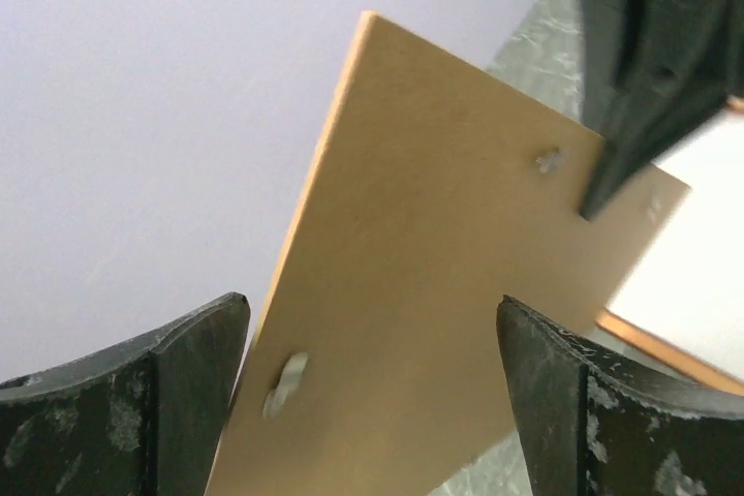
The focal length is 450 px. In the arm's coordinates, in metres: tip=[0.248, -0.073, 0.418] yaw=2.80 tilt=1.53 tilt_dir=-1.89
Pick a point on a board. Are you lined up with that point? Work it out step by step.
Board: at (439, 226)
Where the gripper would land if it went straight down: (370, 303)
Offset right in the picture ~ 0.024 m
Offset up in the picture ~ 0.027 m
Picture right, in the arm's axes = (cos(yaw), sin(yaw)) = (cos(2.80), sin(2.80)) = (-0.942, 0.335)
Picture up, in the arm's axes = (-sin(yaw), cos(yaw)) = (-0.335, -0.942)
Move = offset right * picture right + offset up * picture up = 0.024 * (-0.942, 0.335) + 0.027 * (-0.335, -0.942) = (-0.032, -0.017) m
New position = tip + move = (0.248, -0.073) + (-0.032, -0.017) = (0.216, -0.090) m
Length of the move = sqrt((-0.032)**2 + (-0.017)**2) = 0.036 m
Lined up (within 0.02 m)? 0.036 >= 0.02, so no
